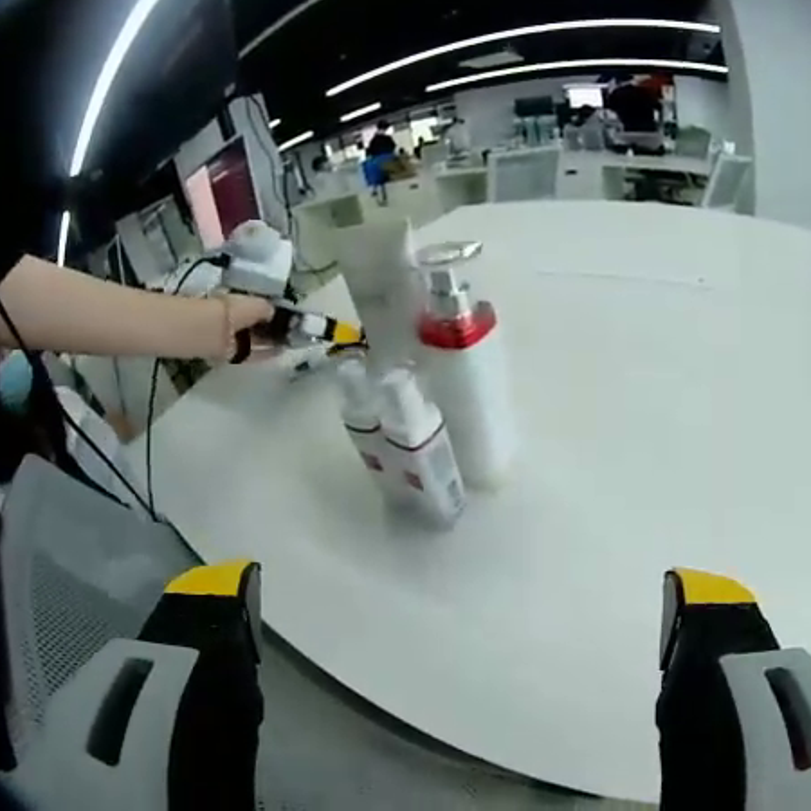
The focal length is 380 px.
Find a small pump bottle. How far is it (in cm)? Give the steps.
Pixel: (420, 460)
Edge pixels: (388, 454), (450, 442)
Size in pixels = √((450 - 388)² + (454 - 442)²) = 63 px
Physical size ≈ 3.7 cm
Distance from the camera = focal length · physical size / size in pixels = 380 · 3.7 / 63 = 22.3 cm
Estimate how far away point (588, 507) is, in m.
0.237
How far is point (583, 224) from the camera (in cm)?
75.6
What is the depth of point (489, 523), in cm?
24.7
